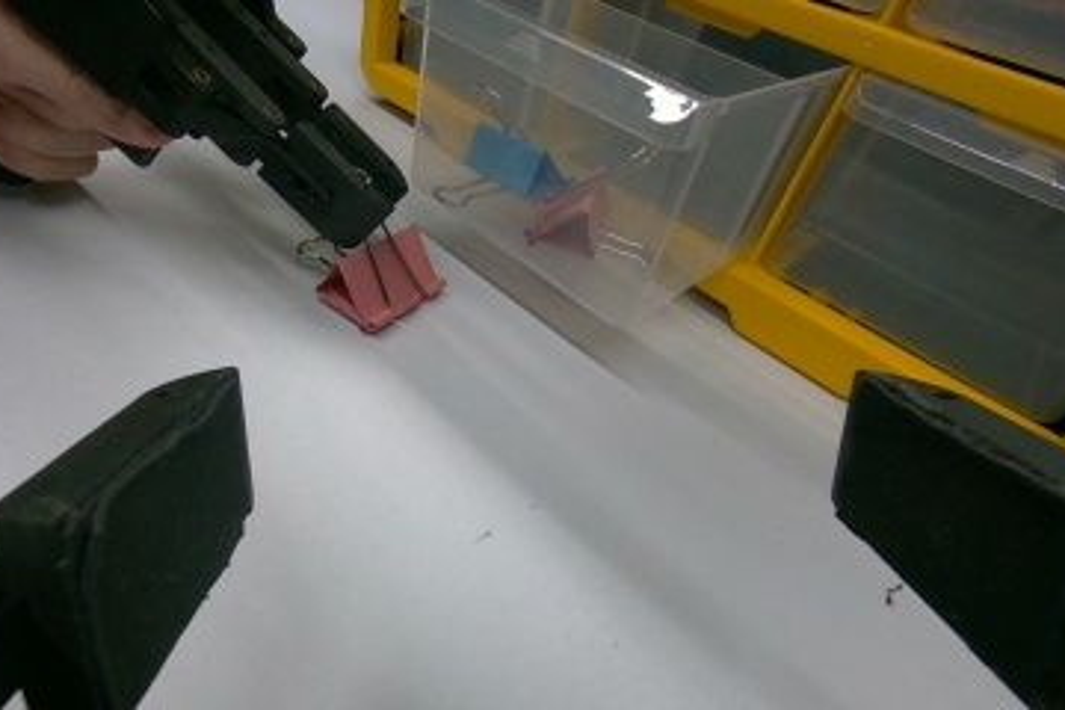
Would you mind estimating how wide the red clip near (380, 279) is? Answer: 2.7 cm
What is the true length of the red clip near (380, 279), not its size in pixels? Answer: 3.9 cm
